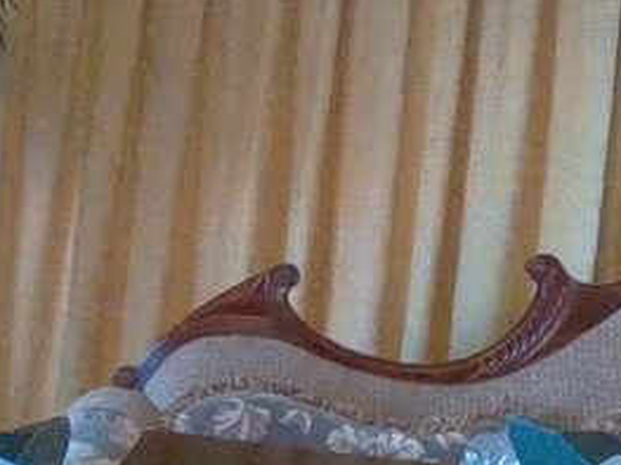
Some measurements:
- Let me know the depth of the surface at <36, 62>.
1) 54cm
2) 253cm
3) 117cm
4) 545cm
- 2) 253cm
- Taking 400cm as the threshold, is the surface at <279, 326> beyond it from the camera?
1) No
2) Yes
- 1) No
- Estimate the camera's range to the surface at <55, 246>.
1) 466cm
2) 140cm
3) 77cm
4) 255cm
- 4) 255cm
- Work out how far the surface at <312, 300> is from the camera's viewpoint.
1) 120cm
2) 546cm
3) 256cm
4) 56cm
- 3) 256cm
